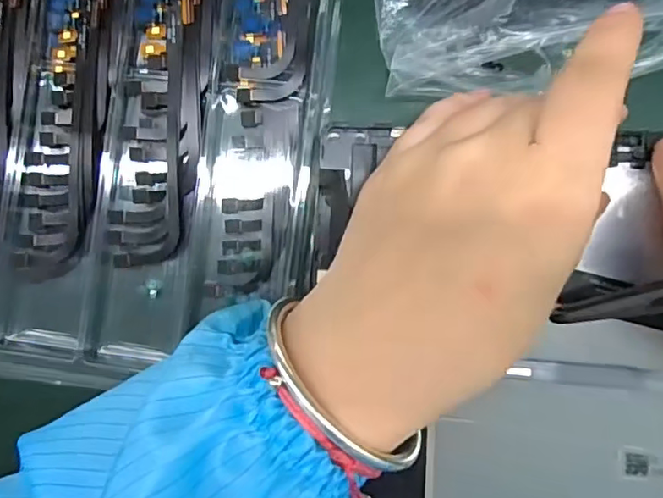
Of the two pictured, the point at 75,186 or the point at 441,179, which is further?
the point at 75,186

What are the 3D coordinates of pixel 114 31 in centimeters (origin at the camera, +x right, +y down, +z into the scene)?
(-9.5, -9.4, 22.0)

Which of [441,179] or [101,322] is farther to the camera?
[101,322]

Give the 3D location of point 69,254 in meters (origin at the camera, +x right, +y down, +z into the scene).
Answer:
(-0.115, 0.002, 0.227)

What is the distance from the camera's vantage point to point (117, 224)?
224 millimetres

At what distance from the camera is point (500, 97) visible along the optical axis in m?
0.200

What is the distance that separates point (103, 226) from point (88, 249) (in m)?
0.012

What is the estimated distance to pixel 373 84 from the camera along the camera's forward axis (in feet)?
0.784

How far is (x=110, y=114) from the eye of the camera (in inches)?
8.72

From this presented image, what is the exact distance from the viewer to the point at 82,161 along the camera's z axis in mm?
219

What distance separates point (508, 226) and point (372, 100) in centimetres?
10.5

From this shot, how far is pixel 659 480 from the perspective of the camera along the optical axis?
0.223 meters

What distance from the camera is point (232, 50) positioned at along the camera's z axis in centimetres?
22.6

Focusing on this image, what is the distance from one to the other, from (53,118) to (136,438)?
141mm

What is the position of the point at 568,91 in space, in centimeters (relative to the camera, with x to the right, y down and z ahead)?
(6.7, -4.7, 16.7)

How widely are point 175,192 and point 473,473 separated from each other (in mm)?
158

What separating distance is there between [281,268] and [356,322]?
7.5 centimetres

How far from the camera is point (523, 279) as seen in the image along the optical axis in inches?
6.33

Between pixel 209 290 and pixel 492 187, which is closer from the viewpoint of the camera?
pixel 492 187

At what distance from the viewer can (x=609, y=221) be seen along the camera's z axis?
235 mm

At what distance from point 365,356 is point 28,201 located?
160mm
